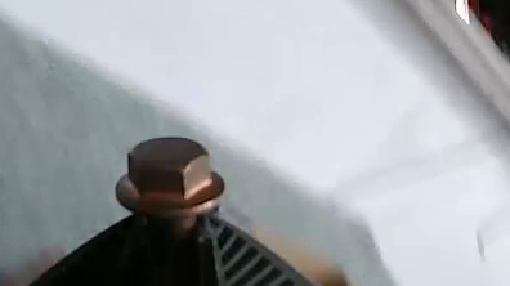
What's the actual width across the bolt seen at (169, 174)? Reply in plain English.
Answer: 2.1cm wide.
